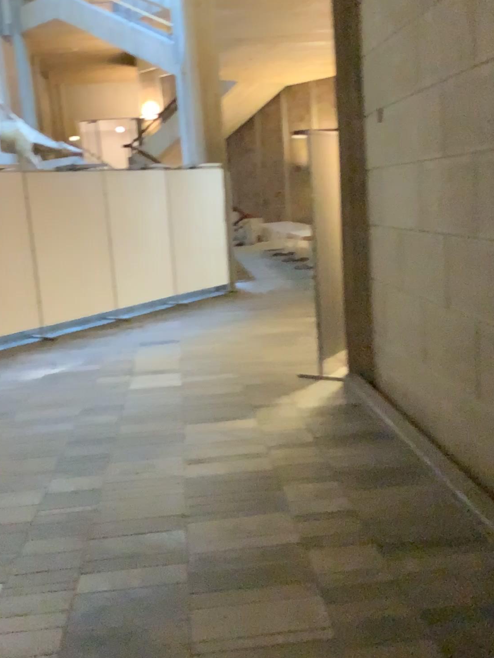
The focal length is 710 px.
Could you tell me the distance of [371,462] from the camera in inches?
155

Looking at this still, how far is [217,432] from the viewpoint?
4533mm

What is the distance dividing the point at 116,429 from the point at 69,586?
190 centimetres

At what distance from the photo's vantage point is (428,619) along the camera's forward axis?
2.50m

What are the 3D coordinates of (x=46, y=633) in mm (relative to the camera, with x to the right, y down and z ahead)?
(-721, 1095, 2558)

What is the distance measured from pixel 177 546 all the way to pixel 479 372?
164cm

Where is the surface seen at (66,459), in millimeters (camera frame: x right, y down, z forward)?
(-1079, 779, 4228)

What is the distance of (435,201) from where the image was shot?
3823mm

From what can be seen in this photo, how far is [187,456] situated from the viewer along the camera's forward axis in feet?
13.7

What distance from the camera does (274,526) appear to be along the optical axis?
3.26m

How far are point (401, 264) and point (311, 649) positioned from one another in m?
2.70

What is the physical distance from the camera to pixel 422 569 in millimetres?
2817

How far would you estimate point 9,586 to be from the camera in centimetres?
288

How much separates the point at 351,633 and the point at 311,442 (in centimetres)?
186

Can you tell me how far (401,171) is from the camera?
432 centimetres

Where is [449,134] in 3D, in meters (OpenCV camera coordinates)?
(1.01, -0.97, 3.53)

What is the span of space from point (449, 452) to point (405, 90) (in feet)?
6.83
